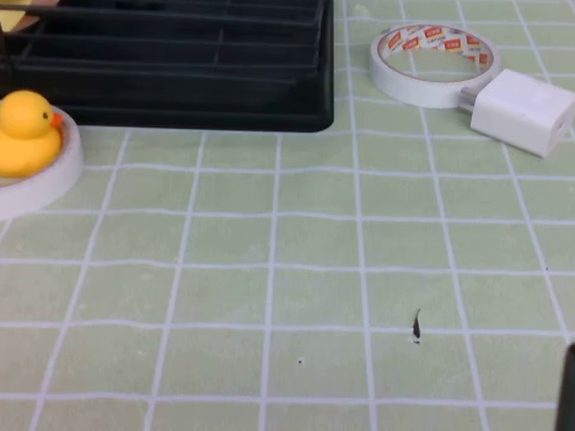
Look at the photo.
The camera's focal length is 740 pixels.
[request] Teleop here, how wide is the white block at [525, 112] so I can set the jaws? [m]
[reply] It measures about 0.06 m.
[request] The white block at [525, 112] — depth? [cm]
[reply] It's roughly 48 cm from the lens.
